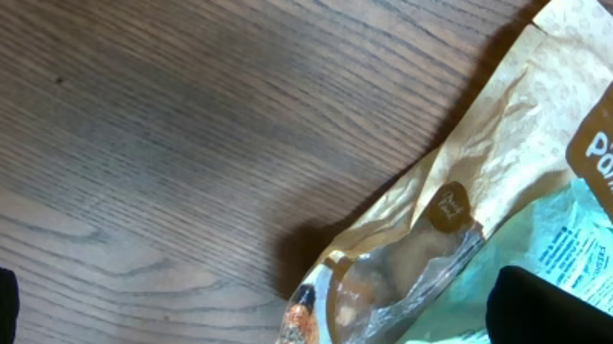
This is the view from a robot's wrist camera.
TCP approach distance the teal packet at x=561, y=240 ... 8.5 cm
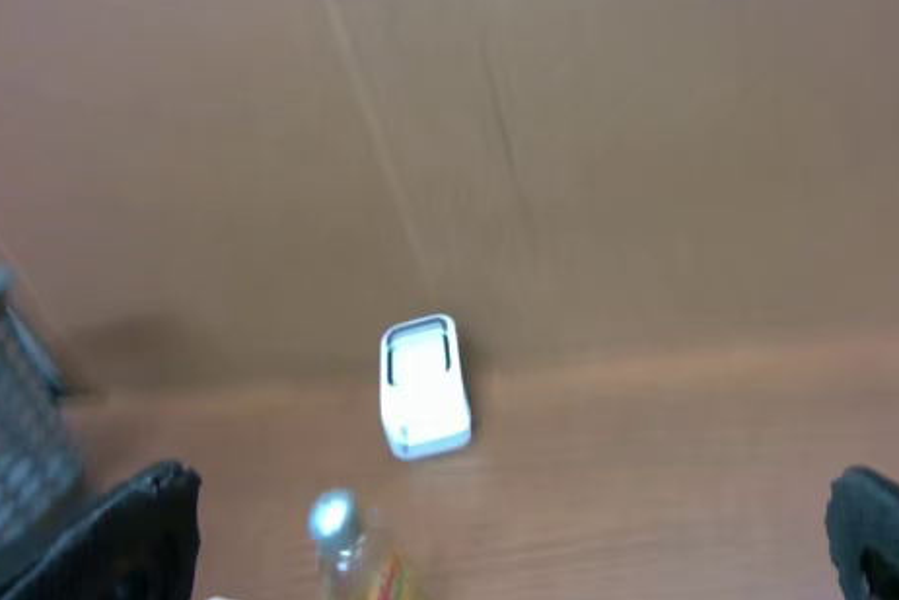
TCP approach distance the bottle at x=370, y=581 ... 22.2 cm
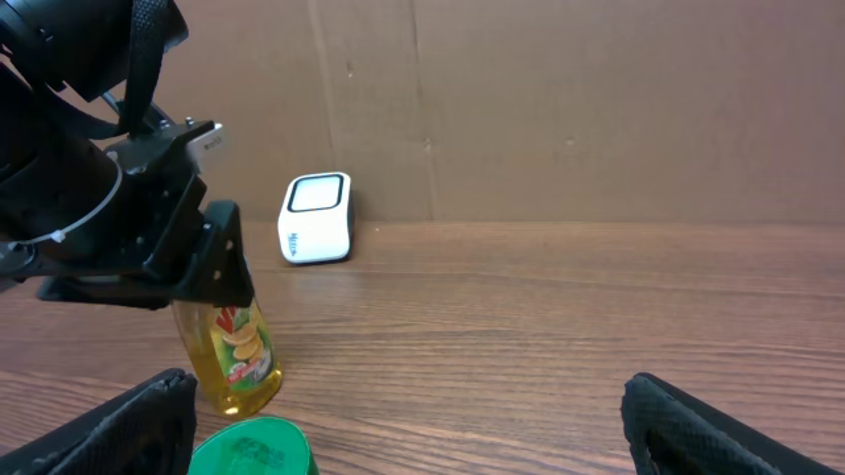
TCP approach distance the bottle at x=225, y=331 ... 17.9 cm
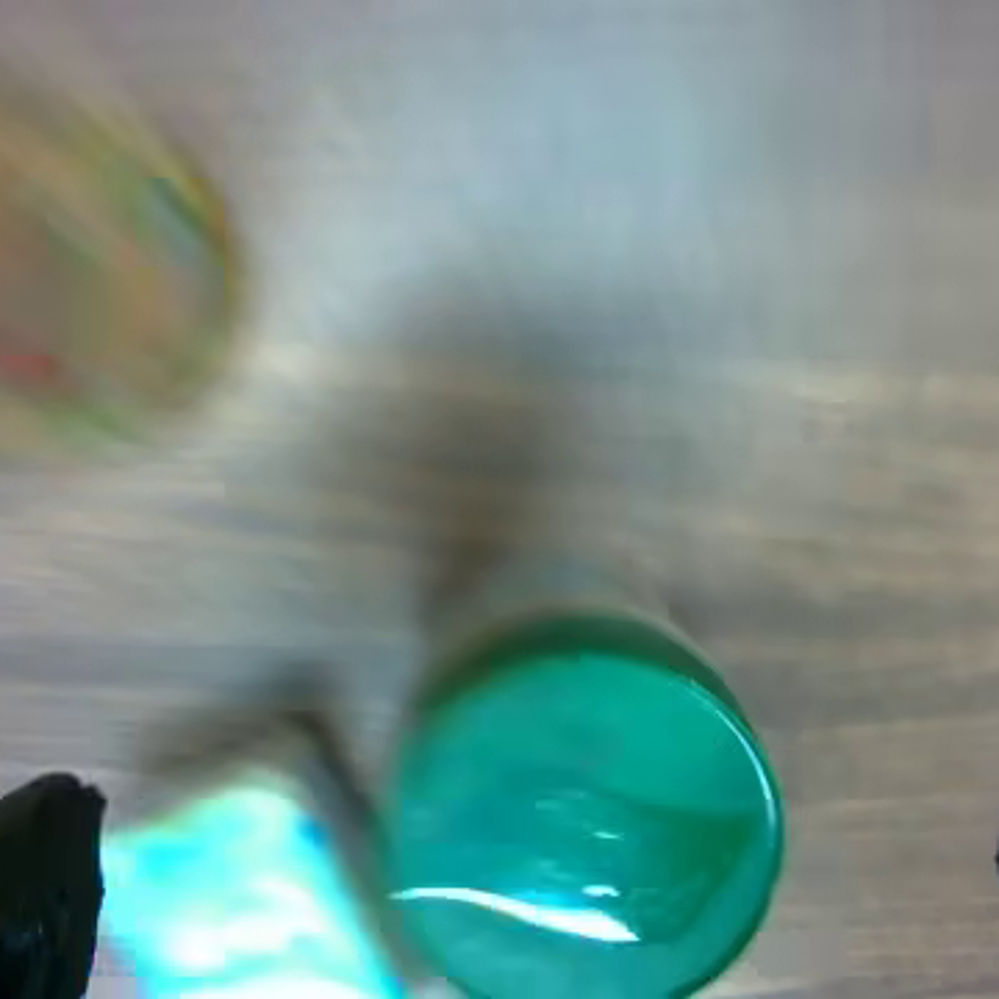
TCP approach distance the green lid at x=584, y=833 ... 3.3 cm
